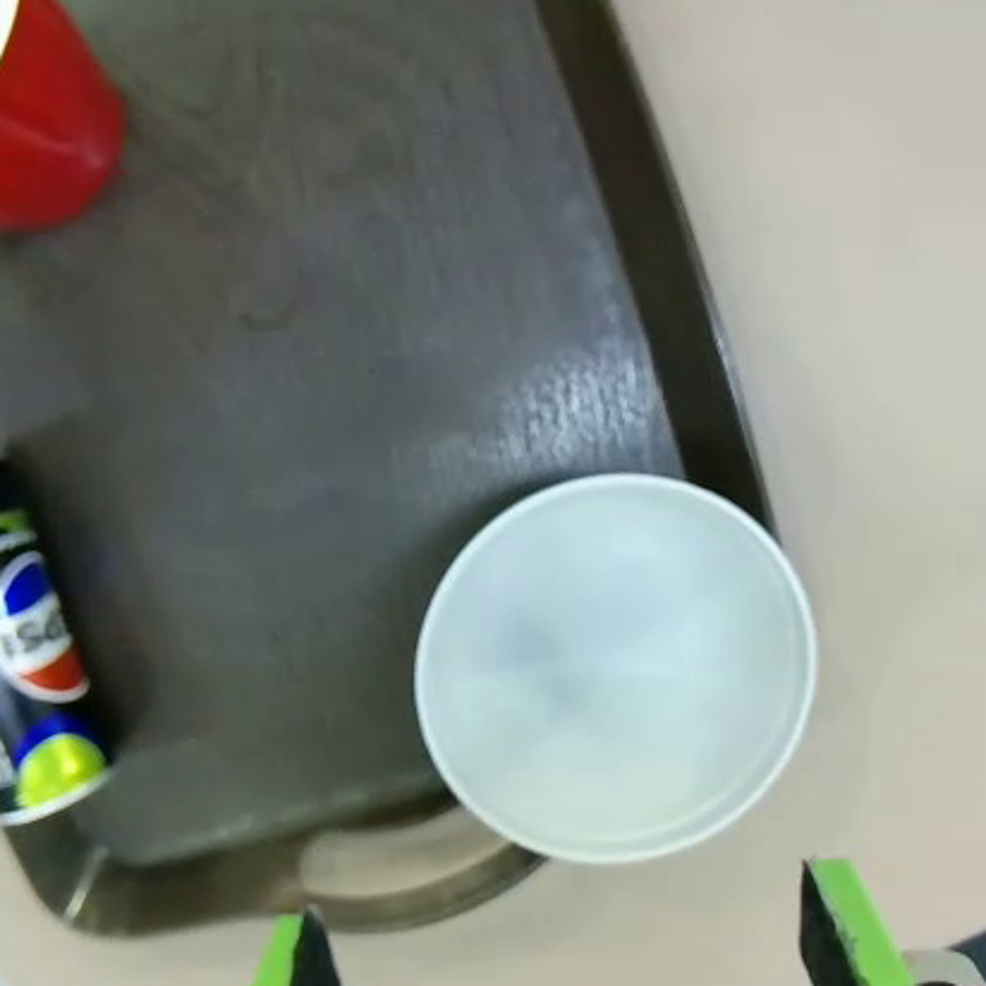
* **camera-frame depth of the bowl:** 28.9 cm
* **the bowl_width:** 12.5 cm
